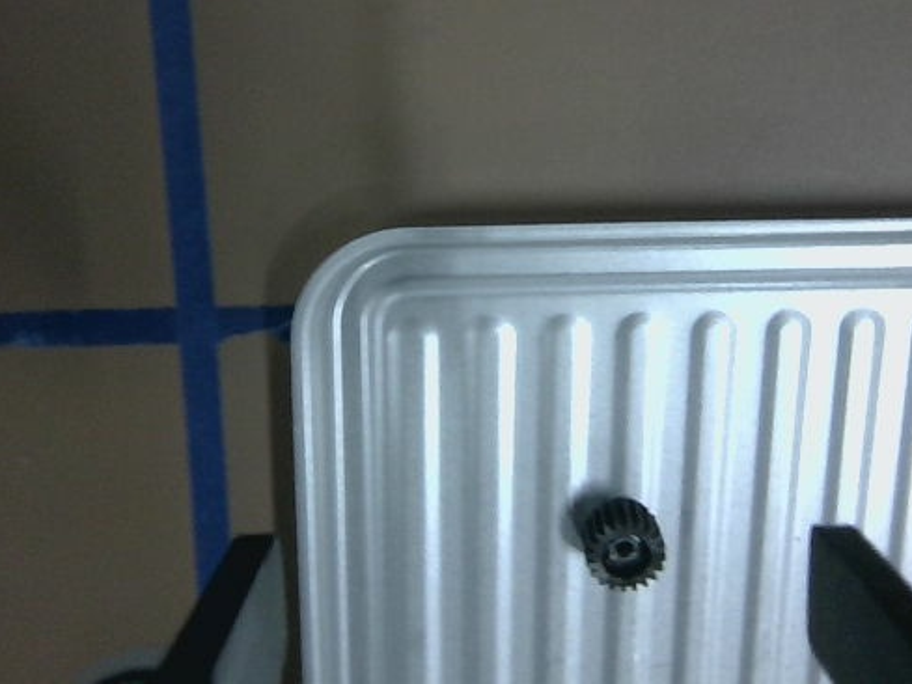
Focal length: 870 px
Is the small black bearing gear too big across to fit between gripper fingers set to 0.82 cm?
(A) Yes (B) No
(A) Yes
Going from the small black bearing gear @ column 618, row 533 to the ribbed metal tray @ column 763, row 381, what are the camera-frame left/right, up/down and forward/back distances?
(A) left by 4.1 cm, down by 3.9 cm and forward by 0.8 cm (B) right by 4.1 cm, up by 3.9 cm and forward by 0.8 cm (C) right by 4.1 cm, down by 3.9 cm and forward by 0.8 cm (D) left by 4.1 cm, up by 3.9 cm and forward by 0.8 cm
(B) right by 4.1 cm, up by 3.9 cm and forward by 0.8 cm
